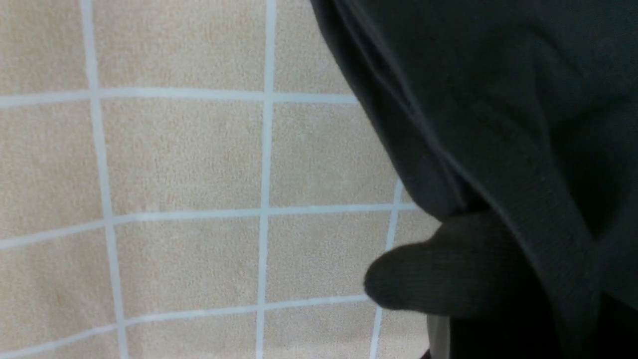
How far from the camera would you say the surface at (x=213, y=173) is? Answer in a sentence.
The distance between the lens and the surface at (x=213, y=173) is 14.3 cm.
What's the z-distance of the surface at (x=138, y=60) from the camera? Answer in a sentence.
From where the picture was taken, the surface at (x=138, y=60) is about 12.4 cm away.
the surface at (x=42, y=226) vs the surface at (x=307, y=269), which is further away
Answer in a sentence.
When the surface at (x=42, y=226) and the surface at (x=307, y=269) are compared by camera distance, the farther is the surface at (x=307, y=269).
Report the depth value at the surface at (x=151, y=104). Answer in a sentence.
The surface at (x=151, y=104) has a depth from the camera of 13.0 cm.
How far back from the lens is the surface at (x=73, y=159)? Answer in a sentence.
The image puts the surface at (x=73, y=159) at a depth of 13.0 cm.
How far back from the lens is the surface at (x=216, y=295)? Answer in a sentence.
The surface at (x=216, y=295) appears at a camera distance of 16.0 cm.
